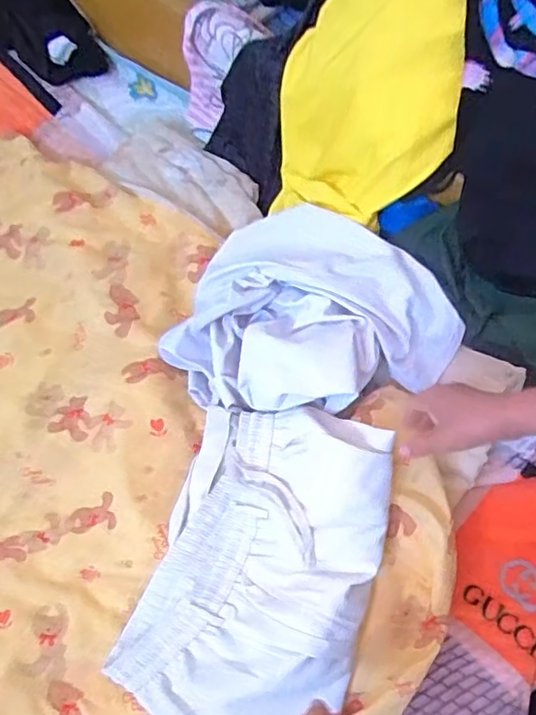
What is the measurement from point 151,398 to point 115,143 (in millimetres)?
525

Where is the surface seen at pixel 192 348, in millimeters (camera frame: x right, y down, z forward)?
(-92, -4, 770)

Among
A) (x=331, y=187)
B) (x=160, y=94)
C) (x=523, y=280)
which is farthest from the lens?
(x=160, y=94)

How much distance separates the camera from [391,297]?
73.1 centimetres

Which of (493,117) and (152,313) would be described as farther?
(152,313)

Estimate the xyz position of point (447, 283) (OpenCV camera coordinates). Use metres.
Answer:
(0.244, -0.094, 0.758)

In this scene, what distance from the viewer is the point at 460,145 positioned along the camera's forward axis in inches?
30.29

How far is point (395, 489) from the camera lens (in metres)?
0.634

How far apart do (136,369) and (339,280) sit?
30.3 centimetres

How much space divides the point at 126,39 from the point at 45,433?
0.673 metres

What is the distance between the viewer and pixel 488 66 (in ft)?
2.393

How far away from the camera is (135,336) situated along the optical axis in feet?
2.774

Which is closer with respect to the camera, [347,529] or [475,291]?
[347,529]

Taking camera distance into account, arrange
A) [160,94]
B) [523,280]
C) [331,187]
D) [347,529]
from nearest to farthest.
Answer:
1. [347,529]
2. [523,280]
3. [331,187]
4. [160,94]

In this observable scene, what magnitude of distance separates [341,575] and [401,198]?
50.9 cm

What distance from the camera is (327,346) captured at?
2.187ft

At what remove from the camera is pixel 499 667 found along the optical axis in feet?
2.059

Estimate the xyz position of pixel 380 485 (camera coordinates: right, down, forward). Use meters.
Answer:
(0.127, 0.145, 0.606)

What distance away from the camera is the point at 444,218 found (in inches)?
29.76

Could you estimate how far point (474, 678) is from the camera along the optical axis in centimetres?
62.9

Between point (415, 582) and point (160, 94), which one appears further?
point (160, 94)

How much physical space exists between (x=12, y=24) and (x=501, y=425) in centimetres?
104.5

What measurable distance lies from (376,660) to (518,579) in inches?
8.61
